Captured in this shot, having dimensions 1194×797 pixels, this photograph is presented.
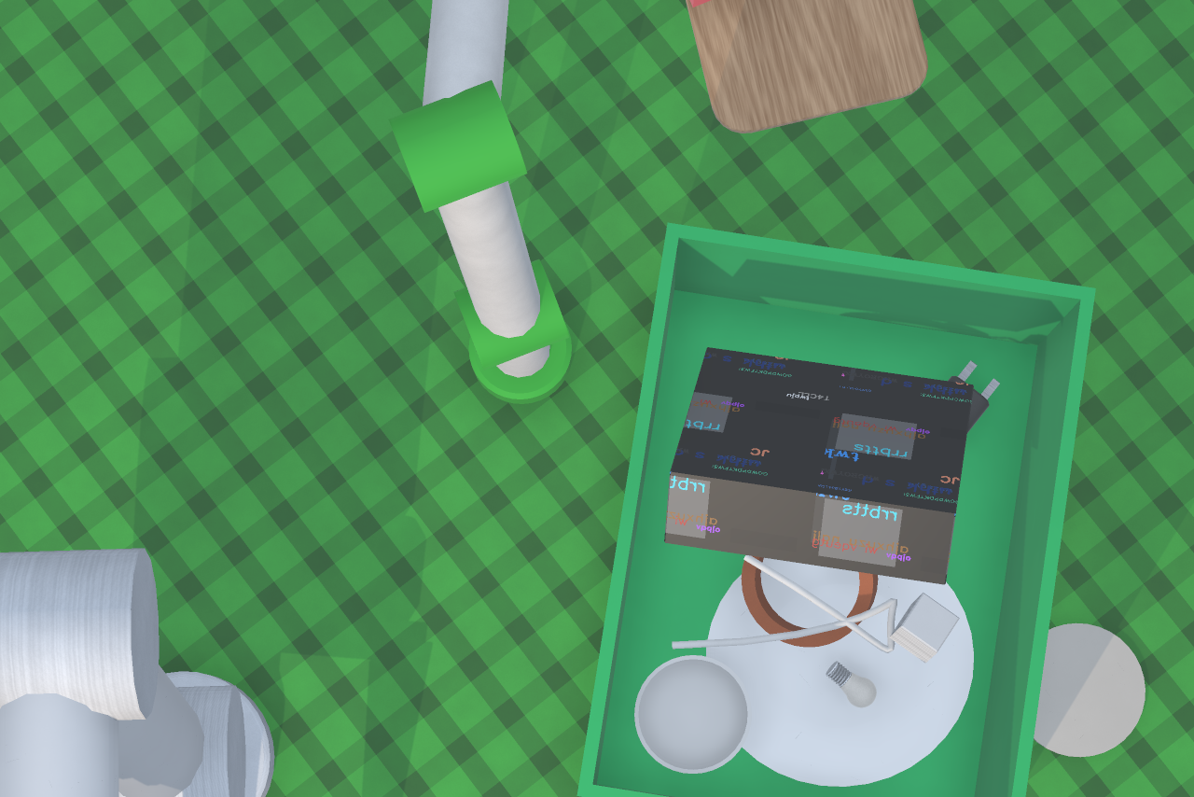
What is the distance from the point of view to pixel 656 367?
6.582 feet

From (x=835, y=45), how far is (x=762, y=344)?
0.236 metres

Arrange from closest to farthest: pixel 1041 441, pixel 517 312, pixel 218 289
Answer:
1. pixel 517 312
2. pixel 1041 441
3. pixel 218 289

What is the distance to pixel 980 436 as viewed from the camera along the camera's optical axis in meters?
2.215

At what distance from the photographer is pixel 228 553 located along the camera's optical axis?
221.4 centimetres

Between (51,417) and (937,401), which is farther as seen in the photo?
(51,417)

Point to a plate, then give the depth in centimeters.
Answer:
[814,707], 214.9 centimeters

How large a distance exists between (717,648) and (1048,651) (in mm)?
259

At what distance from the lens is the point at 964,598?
7.215 ft

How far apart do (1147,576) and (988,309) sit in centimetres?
26.0

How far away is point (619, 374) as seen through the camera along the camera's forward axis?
7.310ft

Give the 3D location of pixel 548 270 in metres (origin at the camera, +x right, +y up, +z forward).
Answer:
(-0.037, 0.099, 2.239)

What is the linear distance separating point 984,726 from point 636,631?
0.271m

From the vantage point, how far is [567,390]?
2.227 metres

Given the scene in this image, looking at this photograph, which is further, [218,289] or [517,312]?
[218,289]

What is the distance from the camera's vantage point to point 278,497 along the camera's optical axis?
221.9cm

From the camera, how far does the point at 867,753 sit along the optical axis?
2.148 meters

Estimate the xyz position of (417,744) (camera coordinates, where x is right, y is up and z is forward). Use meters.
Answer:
(-0.136, -0.261, 2.193)

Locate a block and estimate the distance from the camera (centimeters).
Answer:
(924, 627), 202.4 centimeters
